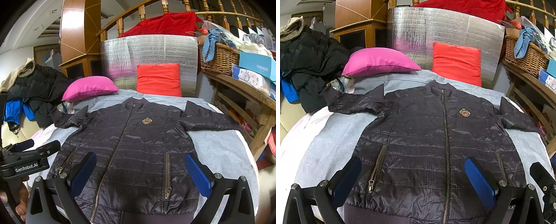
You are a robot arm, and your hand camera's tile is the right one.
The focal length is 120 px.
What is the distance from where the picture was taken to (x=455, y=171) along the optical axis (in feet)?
0.83

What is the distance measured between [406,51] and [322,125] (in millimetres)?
899

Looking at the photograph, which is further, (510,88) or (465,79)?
(510,88)

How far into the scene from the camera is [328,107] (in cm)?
47.9

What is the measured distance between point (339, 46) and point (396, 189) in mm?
787

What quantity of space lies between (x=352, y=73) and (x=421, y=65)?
69.2cm

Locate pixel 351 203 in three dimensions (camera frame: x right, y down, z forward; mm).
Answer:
(-141, 191, 173)

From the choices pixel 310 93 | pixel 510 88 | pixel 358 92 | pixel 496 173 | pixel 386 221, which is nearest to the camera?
pixel 386 221

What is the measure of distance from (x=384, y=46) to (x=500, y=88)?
1192mm

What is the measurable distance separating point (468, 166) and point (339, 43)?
893 millimetres

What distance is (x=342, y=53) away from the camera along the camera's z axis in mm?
539

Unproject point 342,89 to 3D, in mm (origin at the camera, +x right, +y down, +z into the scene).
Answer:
(-408, -133, 570)

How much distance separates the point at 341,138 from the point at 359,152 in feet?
0.35

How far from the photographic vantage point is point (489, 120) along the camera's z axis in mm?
409

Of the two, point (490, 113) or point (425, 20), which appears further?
point (425, 20)

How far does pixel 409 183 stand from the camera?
0.23 m

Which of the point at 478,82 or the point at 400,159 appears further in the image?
the point at 478,82

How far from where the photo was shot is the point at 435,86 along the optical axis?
62.0 centimetres

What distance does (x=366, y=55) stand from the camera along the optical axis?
0.52 meters

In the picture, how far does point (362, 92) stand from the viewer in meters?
0.61

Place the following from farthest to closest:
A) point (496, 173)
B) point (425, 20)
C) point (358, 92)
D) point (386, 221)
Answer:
point (425, 20), point (358, 92), point (496, 173), point (386, 221)

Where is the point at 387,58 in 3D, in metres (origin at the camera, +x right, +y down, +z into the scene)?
(-0.148, -0.274, 0.555)

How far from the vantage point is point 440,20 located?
2.549 feet
